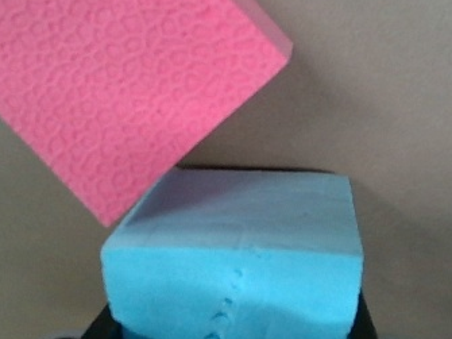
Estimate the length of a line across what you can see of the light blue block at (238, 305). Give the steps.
Actual size ≈ 5.7 cm
Endpoints: (111, 305), (355, 305)
Size in the image = 355 - 111 = 244 px
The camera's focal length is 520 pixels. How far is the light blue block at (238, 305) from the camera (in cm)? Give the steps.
Distance from the camera = focal length · actual size / size in the image = 520 · 5.7 / 244 = 12.1 cm
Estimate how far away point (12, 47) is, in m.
0.117
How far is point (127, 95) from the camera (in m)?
0.118
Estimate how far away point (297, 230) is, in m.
0.129
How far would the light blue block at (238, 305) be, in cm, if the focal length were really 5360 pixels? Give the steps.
Distance from the camera = focal length · actual size / size in the image = 5360 · 5.7 / 244 = 125.2 cm
